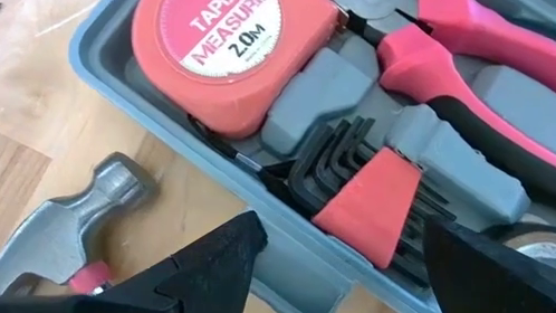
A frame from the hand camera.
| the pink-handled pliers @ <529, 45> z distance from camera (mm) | 118 |
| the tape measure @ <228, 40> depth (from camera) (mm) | 111 |
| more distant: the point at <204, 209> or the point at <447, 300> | point at <204, 209> |
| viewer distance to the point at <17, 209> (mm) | 139 |
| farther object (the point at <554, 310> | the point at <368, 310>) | point at <368, 310> |
